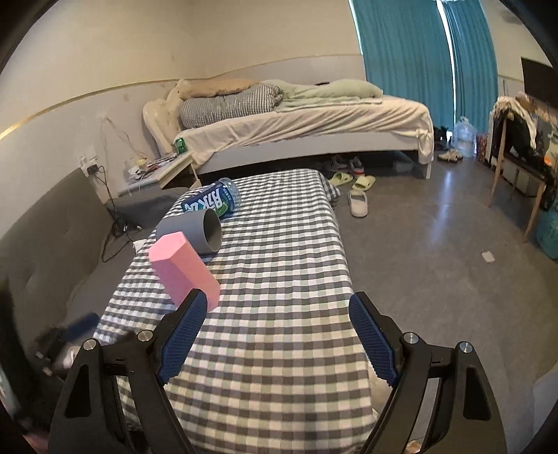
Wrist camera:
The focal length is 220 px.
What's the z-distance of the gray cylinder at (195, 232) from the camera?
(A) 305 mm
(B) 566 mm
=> A
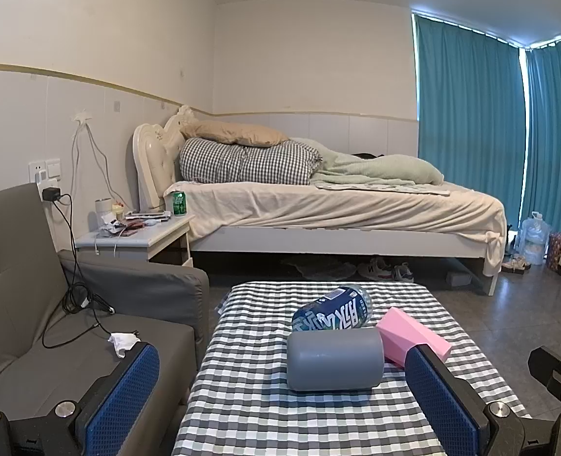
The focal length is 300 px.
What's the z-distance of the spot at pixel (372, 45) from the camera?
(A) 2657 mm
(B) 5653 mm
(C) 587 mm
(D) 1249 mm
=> A
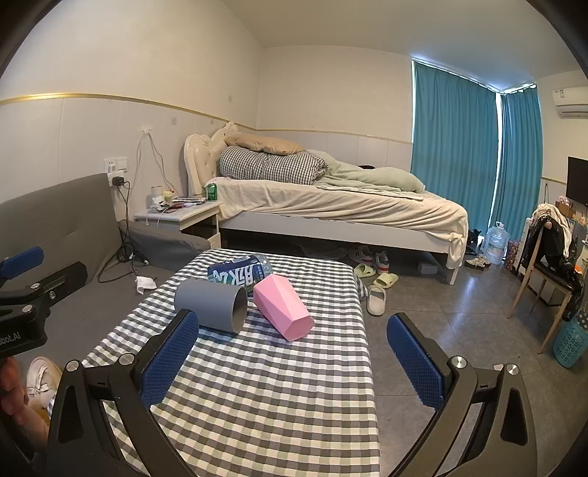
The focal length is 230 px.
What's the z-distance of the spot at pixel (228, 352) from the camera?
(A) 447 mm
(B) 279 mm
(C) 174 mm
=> B
